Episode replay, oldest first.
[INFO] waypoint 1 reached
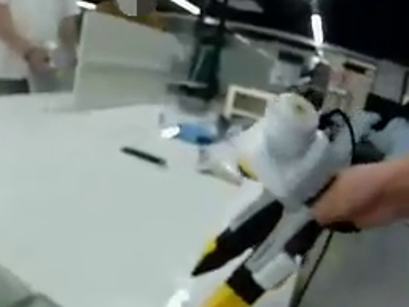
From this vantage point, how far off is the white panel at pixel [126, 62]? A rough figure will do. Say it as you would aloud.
Four feet.
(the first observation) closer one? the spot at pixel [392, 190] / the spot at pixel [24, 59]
The spot at pixel [392, 190].
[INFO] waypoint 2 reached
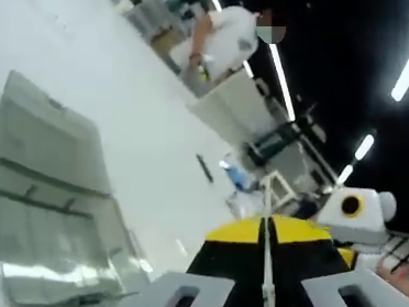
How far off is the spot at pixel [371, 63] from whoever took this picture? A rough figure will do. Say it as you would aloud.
Eight feet.
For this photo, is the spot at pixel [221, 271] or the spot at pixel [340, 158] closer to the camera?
The spot at pixel [221, 271].
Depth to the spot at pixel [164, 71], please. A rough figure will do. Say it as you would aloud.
Four feet.
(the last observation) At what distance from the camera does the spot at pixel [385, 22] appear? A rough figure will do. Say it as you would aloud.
Six feet.
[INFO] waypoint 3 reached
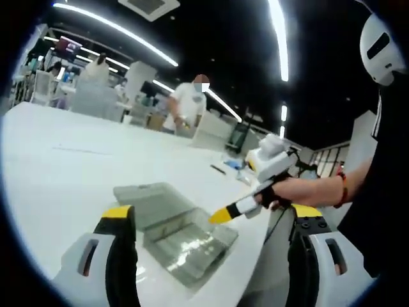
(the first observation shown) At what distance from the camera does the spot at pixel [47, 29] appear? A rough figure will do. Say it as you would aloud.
Four feet.
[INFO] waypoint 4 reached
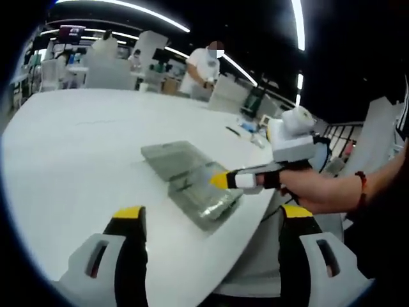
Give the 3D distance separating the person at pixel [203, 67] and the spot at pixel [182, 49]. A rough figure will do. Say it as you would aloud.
Thirteen feet.
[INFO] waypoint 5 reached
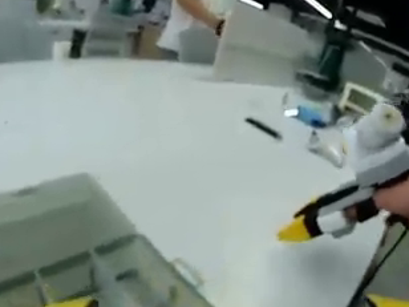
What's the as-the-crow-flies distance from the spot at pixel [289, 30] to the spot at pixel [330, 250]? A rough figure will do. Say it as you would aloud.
Four feet.
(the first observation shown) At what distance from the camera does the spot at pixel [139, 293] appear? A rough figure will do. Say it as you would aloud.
One foot.
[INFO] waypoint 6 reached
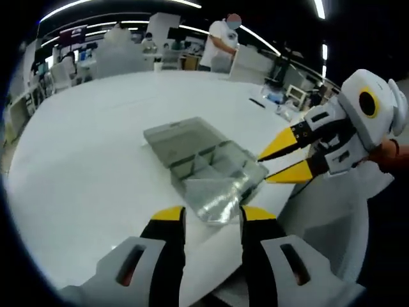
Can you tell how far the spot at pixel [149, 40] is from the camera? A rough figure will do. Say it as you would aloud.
Nine feet.
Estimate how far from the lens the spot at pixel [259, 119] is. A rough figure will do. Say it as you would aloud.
Two feet.
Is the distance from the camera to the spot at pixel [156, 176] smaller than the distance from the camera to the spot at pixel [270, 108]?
Yep.
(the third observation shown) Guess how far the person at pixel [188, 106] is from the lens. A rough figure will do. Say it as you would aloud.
Five feet.
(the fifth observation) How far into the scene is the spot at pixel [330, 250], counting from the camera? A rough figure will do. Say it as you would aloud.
One foot.
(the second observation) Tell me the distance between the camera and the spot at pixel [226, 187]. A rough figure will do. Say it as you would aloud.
Three feet.
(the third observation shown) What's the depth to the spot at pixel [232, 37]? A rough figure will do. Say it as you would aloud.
Seven feet.
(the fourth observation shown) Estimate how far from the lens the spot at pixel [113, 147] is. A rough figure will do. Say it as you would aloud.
One foot.
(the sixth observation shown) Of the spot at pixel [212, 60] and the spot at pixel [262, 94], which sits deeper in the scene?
The spot at pixel [212, 60].
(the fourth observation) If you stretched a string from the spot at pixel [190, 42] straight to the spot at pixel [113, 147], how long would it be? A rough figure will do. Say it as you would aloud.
Eighteen feet.
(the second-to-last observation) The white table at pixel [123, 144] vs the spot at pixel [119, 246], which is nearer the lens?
The spot at pixel [119, 246].
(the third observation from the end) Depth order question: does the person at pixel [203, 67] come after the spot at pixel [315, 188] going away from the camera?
Yep.
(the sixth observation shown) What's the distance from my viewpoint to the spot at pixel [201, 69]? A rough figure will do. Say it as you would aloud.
Five feet.
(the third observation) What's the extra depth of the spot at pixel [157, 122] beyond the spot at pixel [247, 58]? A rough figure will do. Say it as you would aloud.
Six feet.
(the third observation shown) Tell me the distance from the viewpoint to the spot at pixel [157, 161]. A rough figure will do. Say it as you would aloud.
Two feet.
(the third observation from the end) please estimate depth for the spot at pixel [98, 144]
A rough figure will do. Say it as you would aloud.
One foot.
